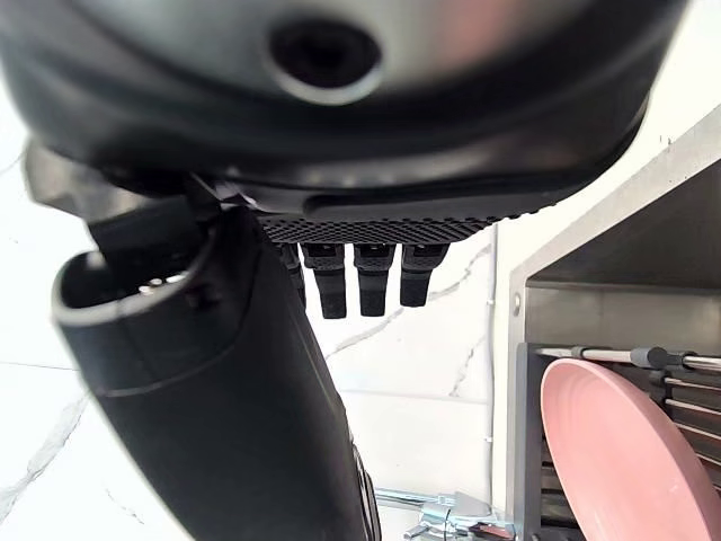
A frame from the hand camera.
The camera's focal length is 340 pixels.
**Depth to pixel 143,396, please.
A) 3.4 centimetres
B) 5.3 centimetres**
B)

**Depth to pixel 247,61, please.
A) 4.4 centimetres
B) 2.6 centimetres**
A)

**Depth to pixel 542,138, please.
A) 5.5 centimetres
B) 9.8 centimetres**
A)

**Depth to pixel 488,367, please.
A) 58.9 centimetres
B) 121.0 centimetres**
A)

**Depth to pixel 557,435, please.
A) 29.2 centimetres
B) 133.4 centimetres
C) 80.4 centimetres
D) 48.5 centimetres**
A)

